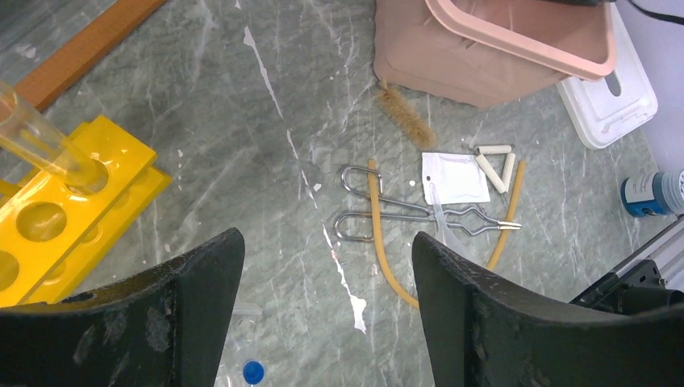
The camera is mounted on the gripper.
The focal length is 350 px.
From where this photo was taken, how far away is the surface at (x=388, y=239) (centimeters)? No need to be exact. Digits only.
37

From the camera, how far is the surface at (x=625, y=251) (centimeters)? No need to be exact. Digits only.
52

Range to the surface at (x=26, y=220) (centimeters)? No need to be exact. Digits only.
19

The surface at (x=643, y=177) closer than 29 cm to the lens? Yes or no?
no

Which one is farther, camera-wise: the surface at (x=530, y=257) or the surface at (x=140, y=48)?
surface at (x=530, y=257)

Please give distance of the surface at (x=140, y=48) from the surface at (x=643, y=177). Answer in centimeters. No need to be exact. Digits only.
68

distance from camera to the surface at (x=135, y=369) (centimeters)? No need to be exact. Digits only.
7

